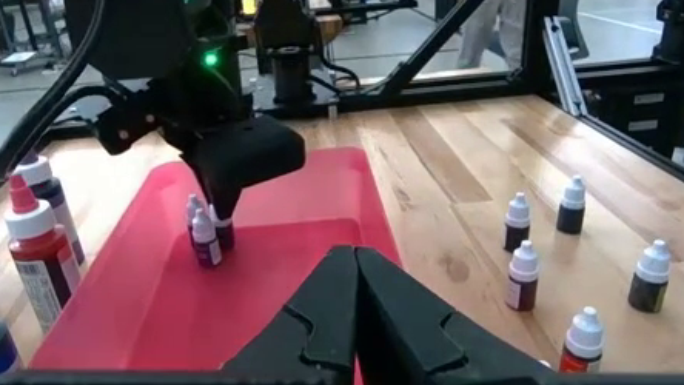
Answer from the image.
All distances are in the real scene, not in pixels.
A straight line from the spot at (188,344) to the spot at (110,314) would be 5.4 centimeters long.
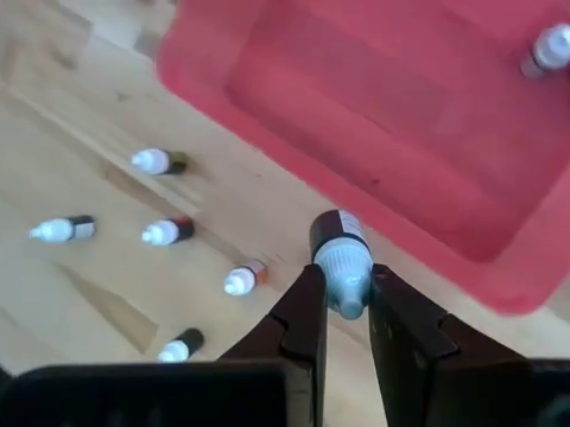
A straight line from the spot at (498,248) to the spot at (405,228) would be 6.1 centimeters long.
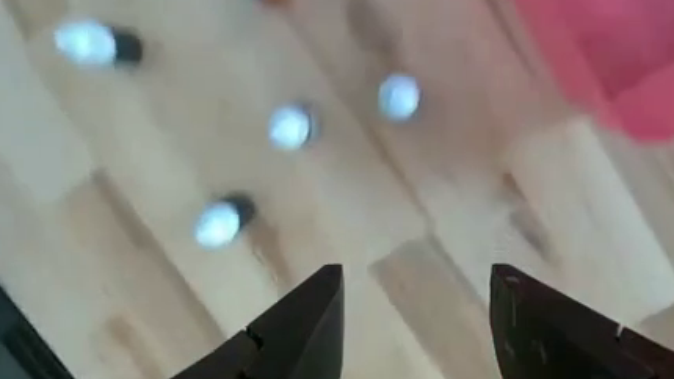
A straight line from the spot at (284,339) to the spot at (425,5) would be 20.5 centimeters long.
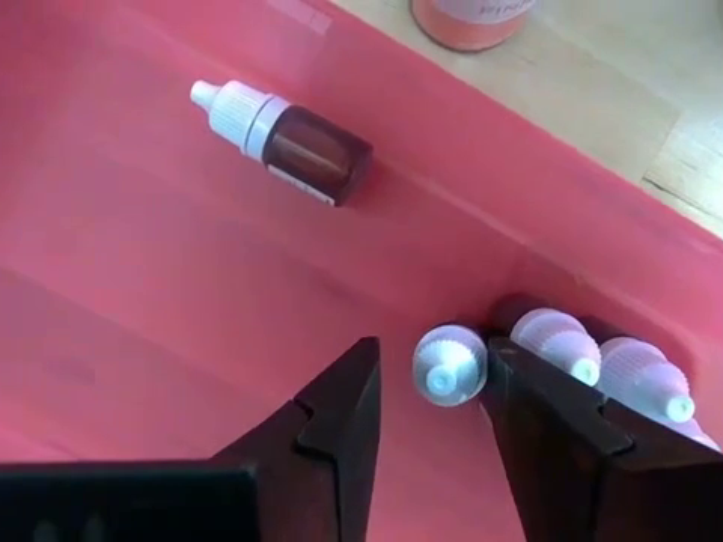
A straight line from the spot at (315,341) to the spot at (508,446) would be 7.3 centimeters long.
